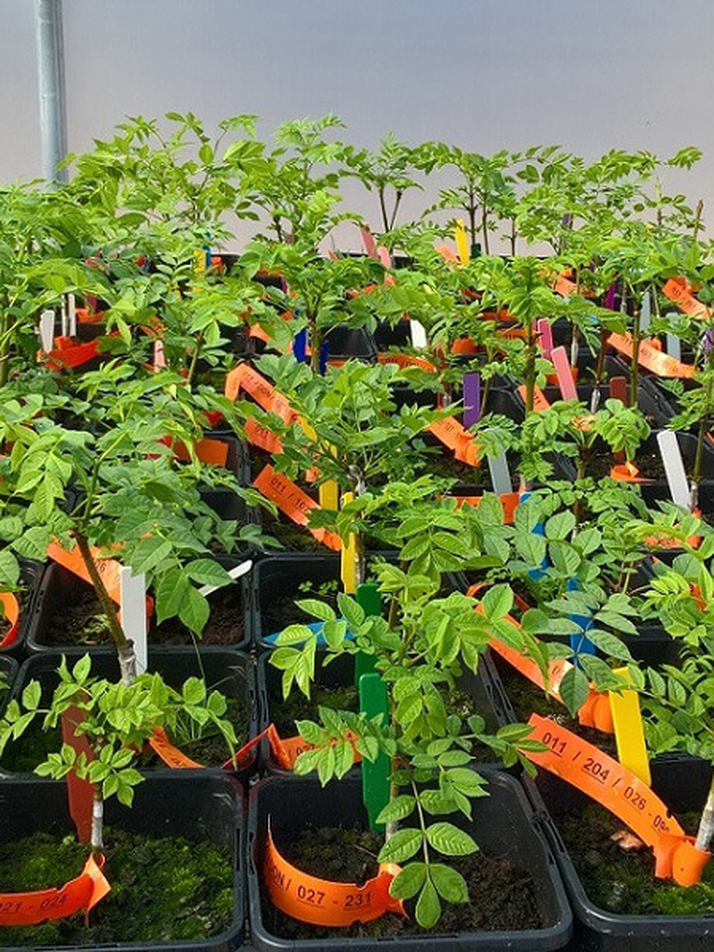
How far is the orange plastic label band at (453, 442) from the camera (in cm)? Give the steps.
Endpoints: (435, 422), (478, 466)
Physical span ≈ 4.6 cm
Span in pixels = √((478 − 435)² + (466 − 422)²) = 62 px
Focal length ≈ 1130 px
Depth = focal length × physical span ÷ span in pixels = 1130 × 4.6 ÷ 62 = 83.8 cm
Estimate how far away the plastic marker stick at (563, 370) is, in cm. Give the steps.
Endpoints: (555, 347), (571, 400)
Physical span ≈ 4.1 cm
Span in pixels = √((571 − 555)² + (400 − 347)²) = 55 px
Depth = focal length × physical span ÷ span in pixels = 1130 × 4.1 ÷ 55 = 84.2 cm
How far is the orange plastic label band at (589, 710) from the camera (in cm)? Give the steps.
Endpoints: (492, 641), (614, 729)
Physical span ≈ 8.2 cm
Span in pixels = √((614 − 492)² + (729 − 641)²) = 150 px
Depth = focal length × physical span ÷ span in pixels = 1130 × 8.2 ÷ 150 = 61.8 cm
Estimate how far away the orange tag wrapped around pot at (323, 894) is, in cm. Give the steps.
Endpoints: (261, 868), (403, 909)
Physical span ≈ 6.4 cm
Span in pixels = √((403 − 261)² + (909 − 868)²) = 148 px
Depth = focal length × physical span ÷ span in pixels = 1130 × 6.4 ÷ 148 = 48.9 cm
